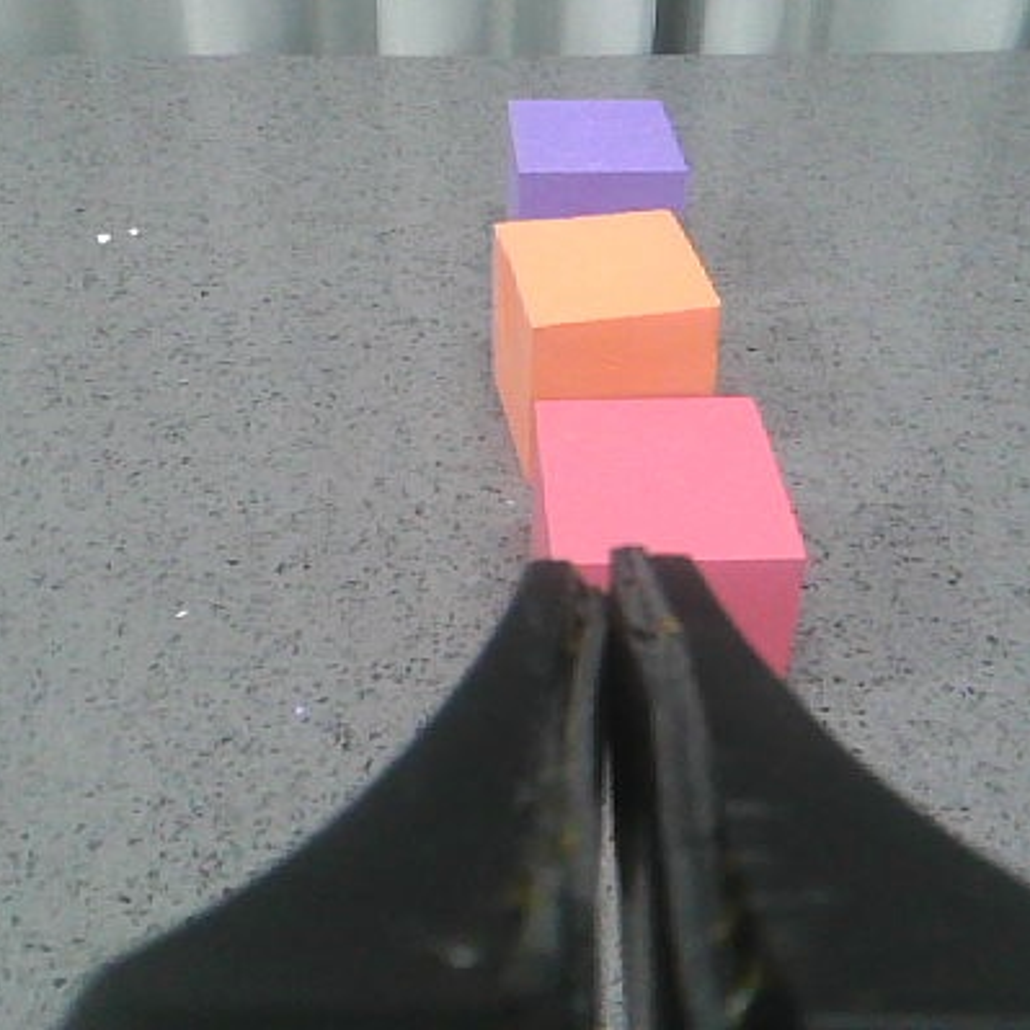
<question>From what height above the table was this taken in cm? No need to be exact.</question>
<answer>Around 27 centimetres</answer>
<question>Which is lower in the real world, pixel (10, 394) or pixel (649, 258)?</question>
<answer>Pixel (10, 394)</answer>
